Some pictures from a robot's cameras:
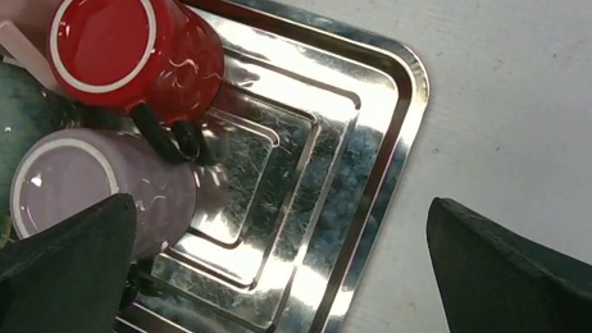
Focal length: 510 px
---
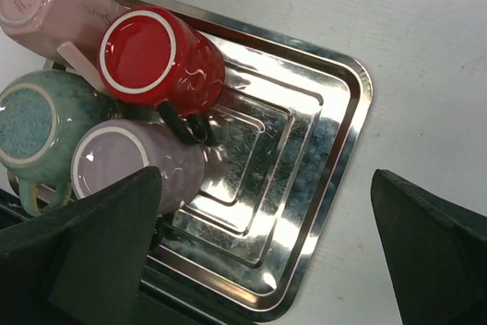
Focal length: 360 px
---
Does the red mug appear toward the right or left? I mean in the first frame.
left

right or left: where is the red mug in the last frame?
left

